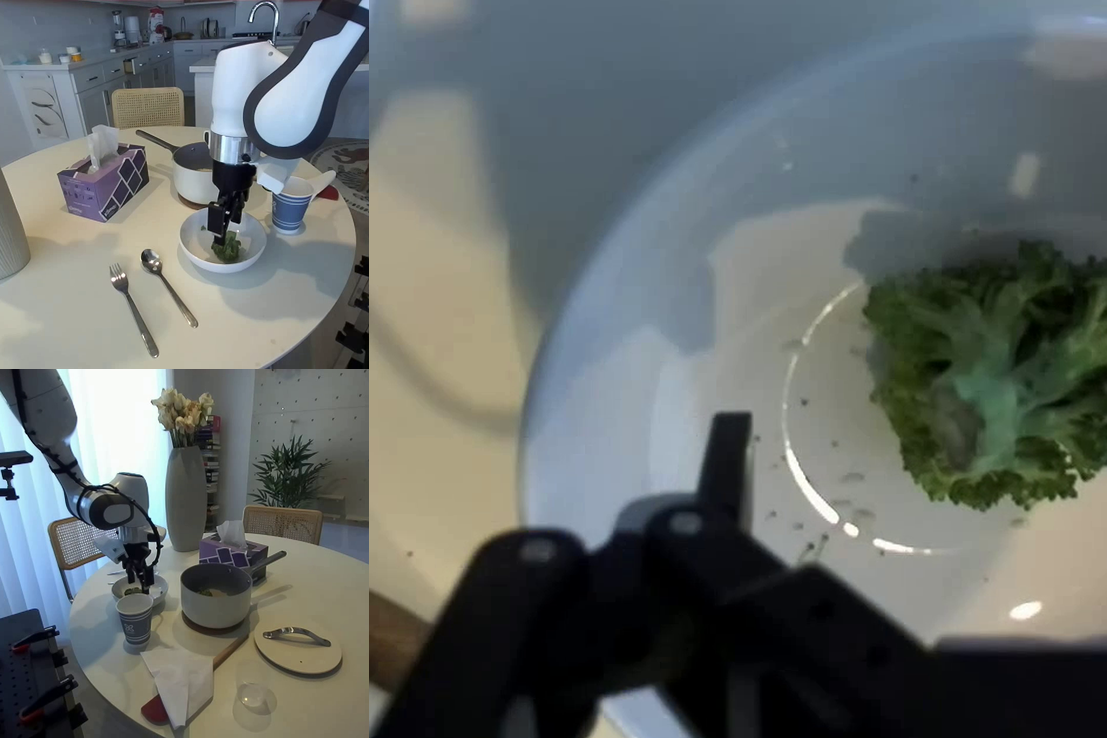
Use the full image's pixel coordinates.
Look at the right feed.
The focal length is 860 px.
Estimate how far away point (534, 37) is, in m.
0.182
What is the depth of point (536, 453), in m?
0.151
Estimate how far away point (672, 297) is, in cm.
17.2
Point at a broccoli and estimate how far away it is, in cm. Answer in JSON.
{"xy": [1014, 376], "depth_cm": 16.8}
